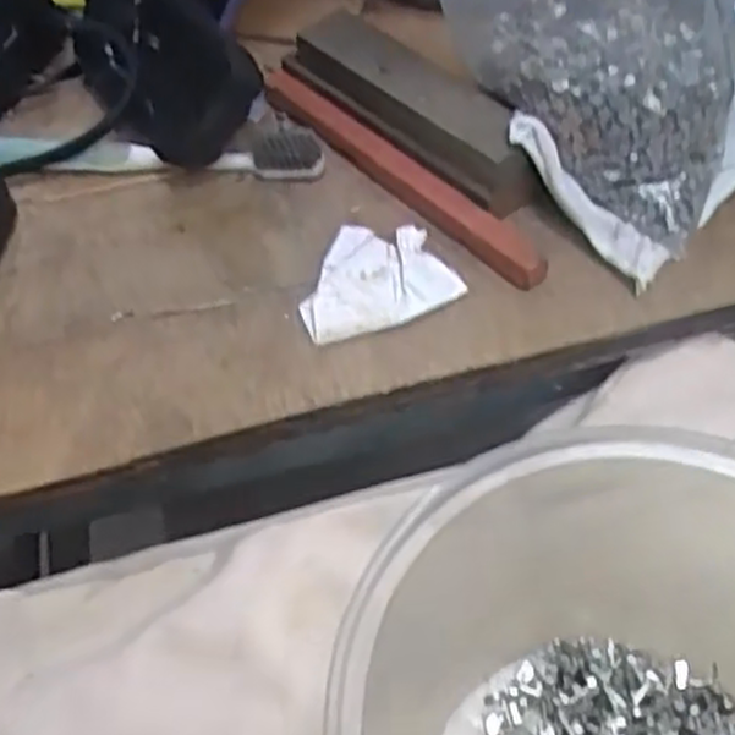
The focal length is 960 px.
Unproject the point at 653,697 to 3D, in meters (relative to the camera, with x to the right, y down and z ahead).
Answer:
(0.080, 0.092, 0.277)

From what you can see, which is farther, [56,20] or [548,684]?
[56,20]

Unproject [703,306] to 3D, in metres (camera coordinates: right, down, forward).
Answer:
(0.114, -0.021, 0.323)

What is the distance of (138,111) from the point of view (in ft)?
1.27

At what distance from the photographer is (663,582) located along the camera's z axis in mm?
293

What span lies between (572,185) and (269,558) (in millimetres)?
162

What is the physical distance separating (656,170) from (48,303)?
216 millimetres

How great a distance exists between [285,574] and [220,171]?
16.3cm

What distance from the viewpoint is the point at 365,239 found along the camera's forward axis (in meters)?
0.34

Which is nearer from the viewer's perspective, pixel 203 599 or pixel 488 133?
pixel 203 599

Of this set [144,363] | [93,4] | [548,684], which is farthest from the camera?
[93,4]

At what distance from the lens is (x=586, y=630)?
29.0 cm

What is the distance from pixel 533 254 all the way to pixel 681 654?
13.2cm

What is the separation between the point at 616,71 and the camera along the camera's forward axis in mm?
320

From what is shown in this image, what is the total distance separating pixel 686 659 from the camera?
0.28m

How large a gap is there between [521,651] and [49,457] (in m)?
0.15

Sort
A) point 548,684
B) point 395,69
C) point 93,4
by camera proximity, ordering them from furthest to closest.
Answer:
point 93,4, point 395,69, point 548,684

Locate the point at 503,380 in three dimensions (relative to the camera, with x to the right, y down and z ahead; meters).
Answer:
(0.045, 0.004, 0.321)

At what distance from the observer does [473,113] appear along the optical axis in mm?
340

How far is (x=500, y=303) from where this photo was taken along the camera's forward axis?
12.88 inches

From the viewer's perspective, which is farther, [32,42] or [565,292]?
[32,42]

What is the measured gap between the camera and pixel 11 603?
11.88 inches

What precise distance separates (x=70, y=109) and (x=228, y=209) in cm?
9.7
